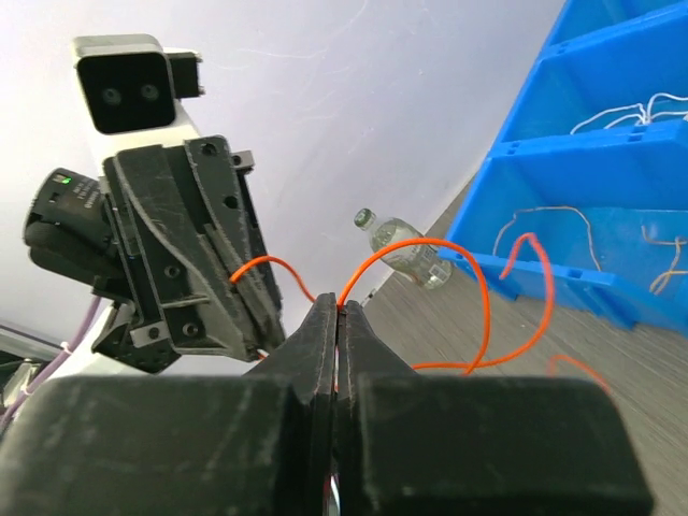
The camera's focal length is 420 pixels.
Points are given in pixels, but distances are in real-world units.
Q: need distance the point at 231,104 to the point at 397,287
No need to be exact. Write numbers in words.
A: Thirty-eight centimetres
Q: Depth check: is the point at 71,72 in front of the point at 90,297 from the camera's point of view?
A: Yes
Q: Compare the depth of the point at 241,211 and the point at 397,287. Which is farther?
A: The point at 397,287
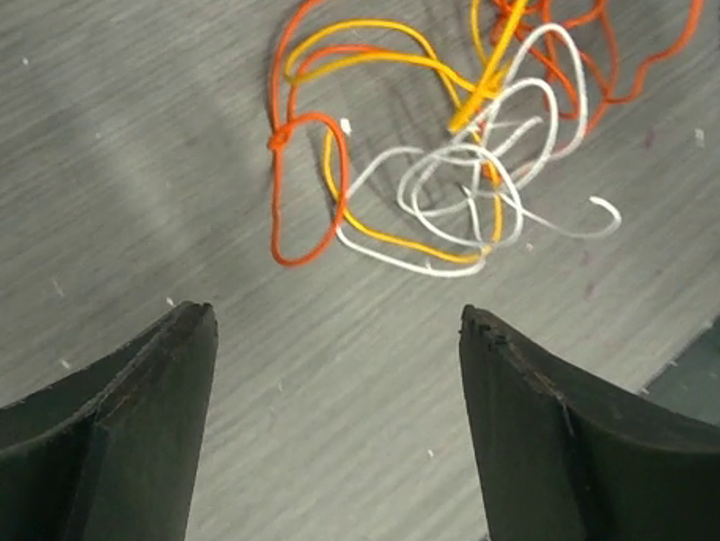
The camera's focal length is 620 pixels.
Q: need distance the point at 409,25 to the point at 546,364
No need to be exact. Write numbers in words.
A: Fourteen centimetres
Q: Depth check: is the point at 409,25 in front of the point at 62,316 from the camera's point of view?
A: No
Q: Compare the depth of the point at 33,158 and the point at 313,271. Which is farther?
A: The point at 313,271
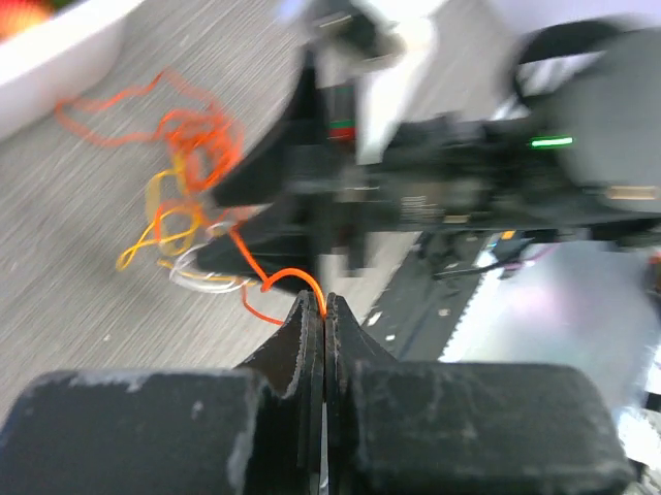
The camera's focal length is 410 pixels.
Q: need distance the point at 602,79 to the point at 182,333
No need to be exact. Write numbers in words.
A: Thirty-one centimetres
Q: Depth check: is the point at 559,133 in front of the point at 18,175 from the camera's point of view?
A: Yes
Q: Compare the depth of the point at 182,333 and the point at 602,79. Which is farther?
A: The point at 182,333
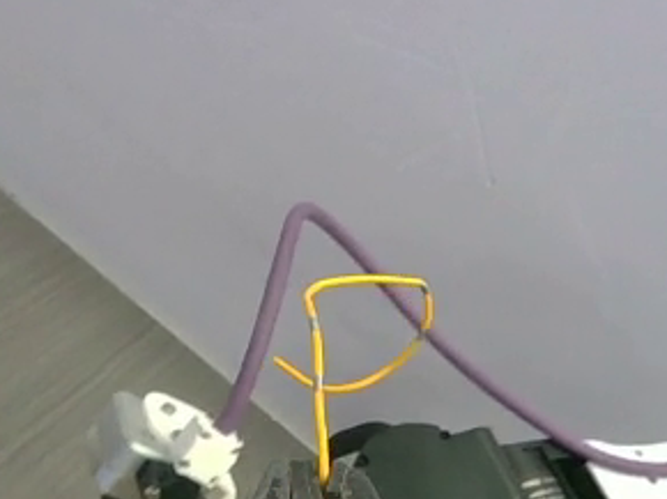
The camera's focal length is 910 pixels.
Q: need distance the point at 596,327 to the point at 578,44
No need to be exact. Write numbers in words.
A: Twenty-three centimetres
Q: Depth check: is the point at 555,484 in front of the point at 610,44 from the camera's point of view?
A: Yes
